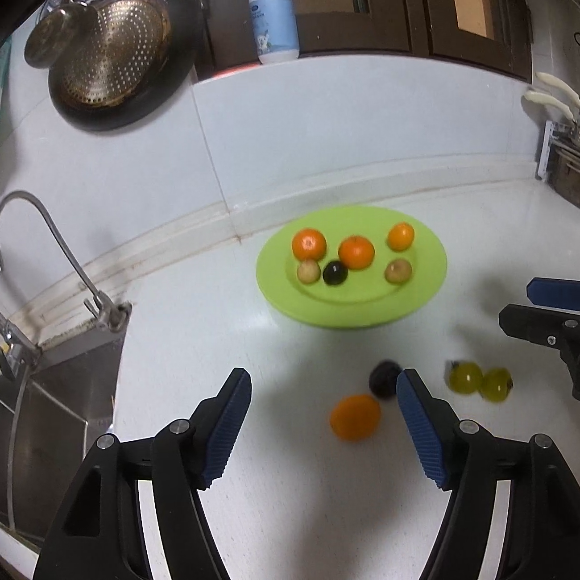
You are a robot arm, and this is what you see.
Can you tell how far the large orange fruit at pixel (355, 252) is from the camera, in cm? approx. 28.7 cm
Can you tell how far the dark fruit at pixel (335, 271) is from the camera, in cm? approx. 27.9 cm
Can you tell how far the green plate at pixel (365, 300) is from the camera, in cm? approx. 26.9 cm
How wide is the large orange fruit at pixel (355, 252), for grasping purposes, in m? approx. 0.038 m
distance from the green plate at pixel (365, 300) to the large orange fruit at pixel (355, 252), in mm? approx. 55 mm
